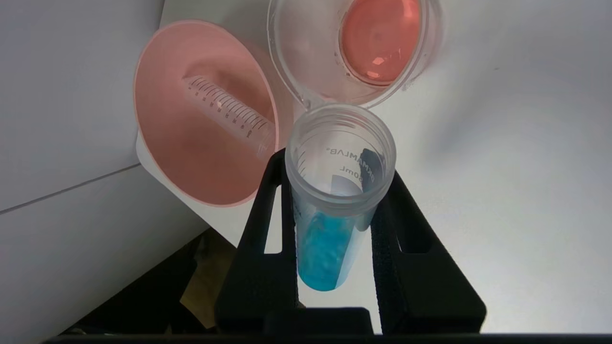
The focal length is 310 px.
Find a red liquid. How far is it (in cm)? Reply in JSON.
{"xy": [379, 34], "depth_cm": 23.5}
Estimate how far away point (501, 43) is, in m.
0.208
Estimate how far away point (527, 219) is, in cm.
23.6
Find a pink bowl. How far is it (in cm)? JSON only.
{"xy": [213, 167], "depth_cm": 30.5}
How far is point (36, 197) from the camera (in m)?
0.326
